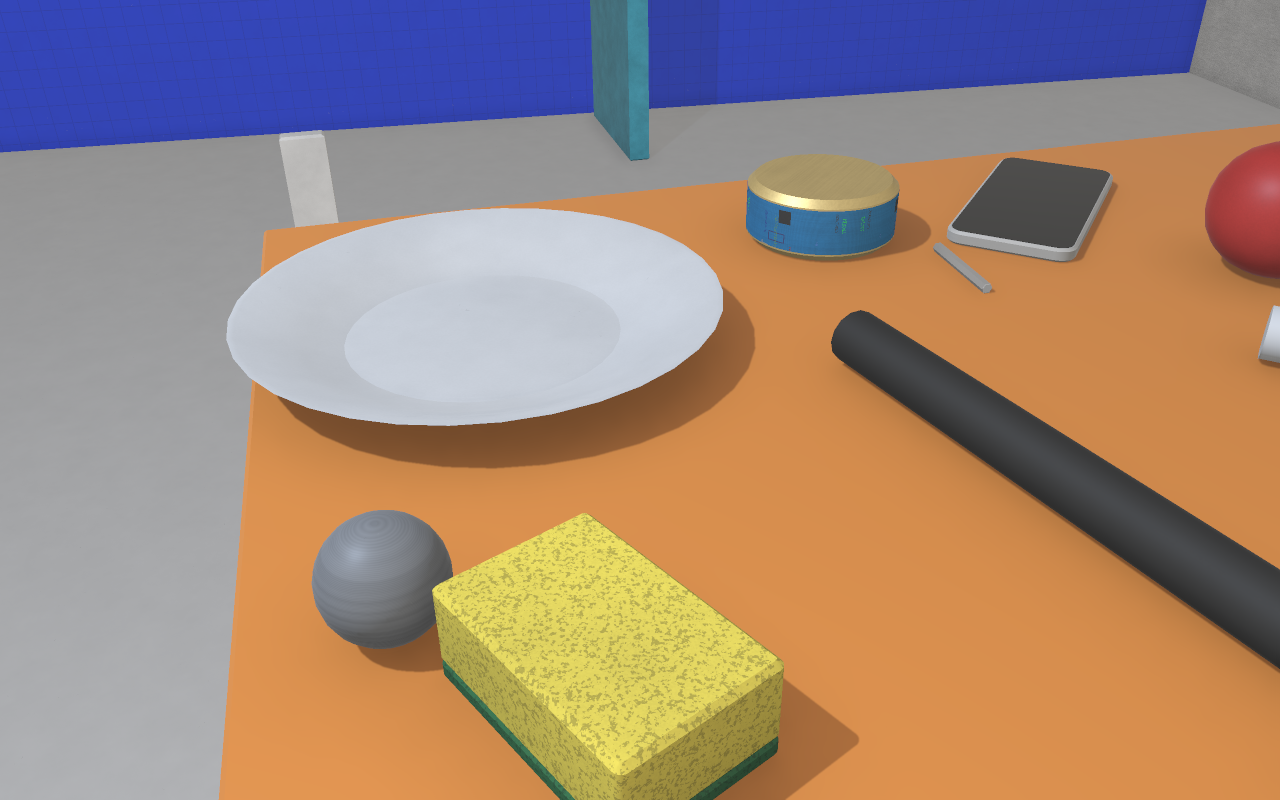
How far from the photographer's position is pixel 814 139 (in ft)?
10.235

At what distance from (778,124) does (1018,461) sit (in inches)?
117.55

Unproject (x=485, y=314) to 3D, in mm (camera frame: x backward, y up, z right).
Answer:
(-536, 42, -76)

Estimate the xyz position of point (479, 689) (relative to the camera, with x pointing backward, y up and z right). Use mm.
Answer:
(-311, -83, -46)

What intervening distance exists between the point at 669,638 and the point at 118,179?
3.027 meters

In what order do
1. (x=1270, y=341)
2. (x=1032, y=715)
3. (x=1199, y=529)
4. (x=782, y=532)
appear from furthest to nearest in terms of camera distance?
(x=1270, y=341)
(x=782, y=532)
(x=1199, y=529)
(x=1032, y=715)

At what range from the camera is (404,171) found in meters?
2.924

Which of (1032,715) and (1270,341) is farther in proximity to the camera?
(1270,341)

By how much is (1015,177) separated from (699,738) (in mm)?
518

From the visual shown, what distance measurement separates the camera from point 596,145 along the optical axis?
10.159 feet

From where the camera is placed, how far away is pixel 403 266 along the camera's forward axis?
22.54 inches

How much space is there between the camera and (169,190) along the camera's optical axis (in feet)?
9.246

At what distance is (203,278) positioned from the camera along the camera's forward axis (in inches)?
92.17

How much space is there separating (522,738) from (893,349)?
241 mm

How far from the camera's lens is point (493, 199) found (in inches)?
107.59

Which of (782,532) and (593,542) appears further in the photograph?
(782,532)

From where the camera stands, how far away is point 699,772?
280 mm
